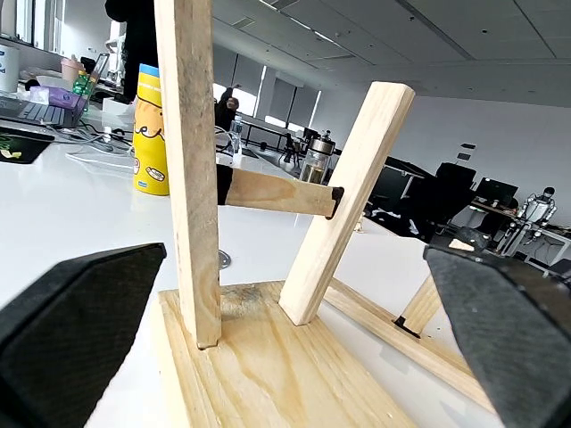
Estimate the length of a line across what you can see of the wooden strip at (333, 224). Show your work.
True span ≈ 21.1 cm
Edge pixels: (291, 320), (395, 84)
Apparent span = √((395 - 291)² + (320 - 84)²) = 258 px
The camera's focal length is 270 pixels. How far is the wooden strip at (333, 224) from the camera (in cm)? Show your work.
Depth = focal length · true span / apparent span = 270 · 21.1 / 258 = 22.1 cm
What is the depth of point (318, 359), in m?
0.206
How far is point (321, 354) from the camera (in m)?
0.212
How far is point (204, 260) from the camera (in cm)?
16.4
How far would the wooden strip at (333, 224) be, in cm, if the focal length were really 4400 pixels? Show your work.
Depth = focal length · true span / apparent span = 4400 · 21.1 / 258 = 359.8 cm
